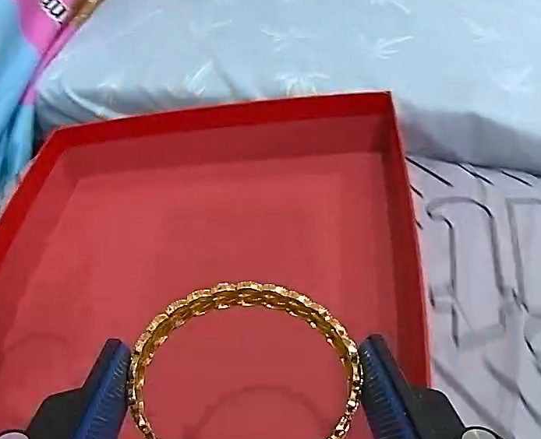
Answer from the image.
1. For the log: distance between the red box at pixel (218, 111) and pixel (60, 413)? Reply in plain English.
They're about 25.6 centimetres apart.
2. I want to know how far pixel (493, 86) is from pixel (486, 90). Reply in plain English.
Roughly 0.7 centimetres.
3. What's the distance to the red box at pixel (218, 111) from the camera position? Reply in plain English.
The camera is 31.2 centimetres from the red box at pixel (218, 111).
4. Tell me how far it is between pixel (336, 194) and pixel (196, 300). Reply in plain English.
Close to 17.8 centimetres.
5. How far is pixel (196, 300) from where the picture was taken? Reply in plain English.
Roughly 13.3 centimetres from the viewpoint.
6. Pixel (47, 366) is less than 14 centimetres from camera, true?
No.
